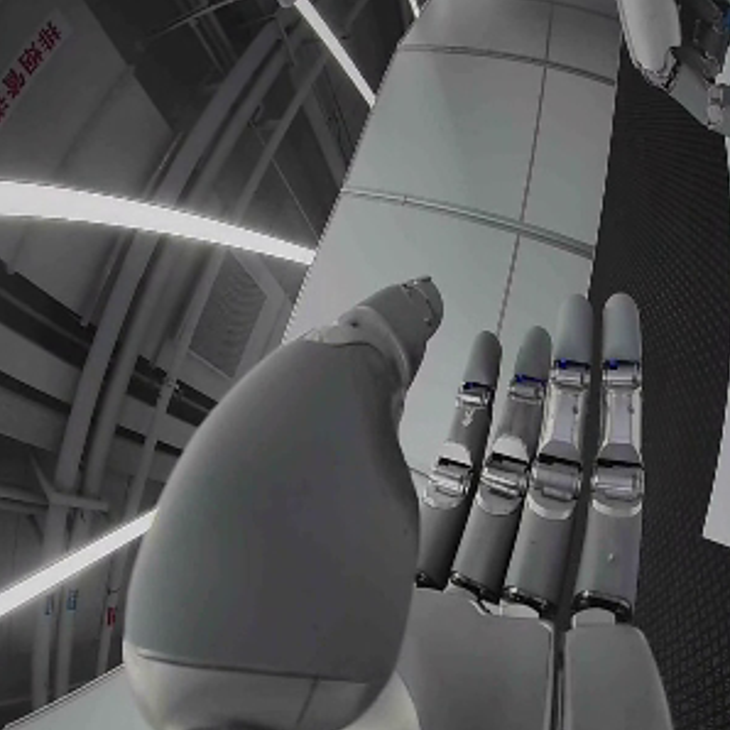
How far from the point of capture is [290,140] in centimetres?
287.8

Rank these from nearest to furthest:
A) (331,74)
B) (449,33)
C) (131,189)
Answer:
(449,33), (131,189), (331,74)

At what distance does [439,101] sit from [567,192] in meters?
0.757

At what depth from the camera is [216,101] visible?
211.9 cm

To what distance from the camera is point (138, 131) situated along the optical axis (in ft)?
6.150

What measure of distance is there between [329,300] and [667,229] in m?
1.280

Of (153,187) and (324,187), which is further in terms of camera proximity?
(324,187)

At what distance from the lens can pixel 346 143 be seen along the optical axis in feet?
11.201

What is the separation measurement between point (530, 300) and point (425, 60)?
4.349 ft

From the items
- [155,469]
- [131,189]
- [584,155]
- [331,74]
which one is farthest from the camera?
[331,74]

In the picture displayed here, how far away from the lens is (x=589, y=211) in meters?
1.136

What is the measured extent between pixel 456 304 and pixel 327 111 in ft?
9.088

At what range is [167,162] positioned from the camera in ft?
6.821

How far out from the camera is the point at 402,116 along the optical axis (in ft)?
5.164

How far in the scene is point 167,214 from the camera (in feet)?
4.429

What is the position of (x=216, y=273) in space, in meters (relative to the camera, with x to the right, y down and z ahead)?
(-1.130, -0.573, 2.397)

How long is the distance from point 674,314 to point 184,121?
303.3cm

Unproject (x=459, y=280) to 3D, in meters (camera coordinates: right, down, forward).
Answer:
(0.369, -0.272, 1.277)

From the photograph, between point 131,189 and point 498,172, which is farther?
point 131,189

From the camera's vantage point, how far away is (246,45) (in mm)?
2425

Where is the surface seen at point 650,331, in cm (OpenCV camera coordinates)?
(35.2, -4.0, 32.3)

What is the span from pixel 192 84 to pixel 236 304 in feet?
5.159

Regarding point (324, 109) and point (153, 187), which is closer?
point (153, 187)
